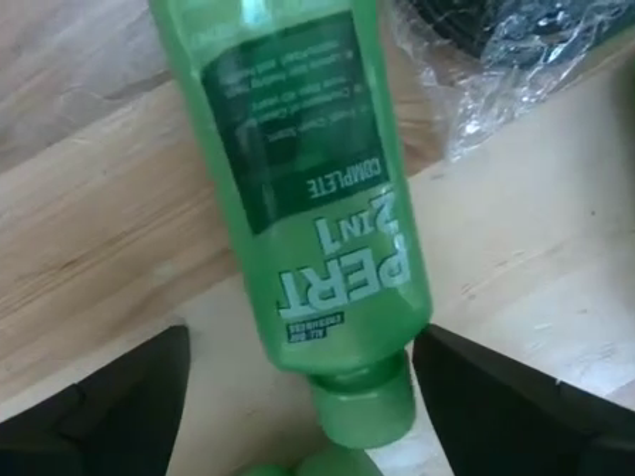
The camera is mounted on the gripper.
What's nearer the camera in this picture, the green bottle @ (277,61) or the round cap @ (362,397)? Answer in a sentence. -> Of the two, the green bottle @ (277,61) and the round cap @ (362,397), the one nearest the camera is the green bottle.
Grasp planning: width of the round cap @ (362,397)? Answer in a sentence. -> The round cap @ (362,397) is roughly 2.1 cm across.
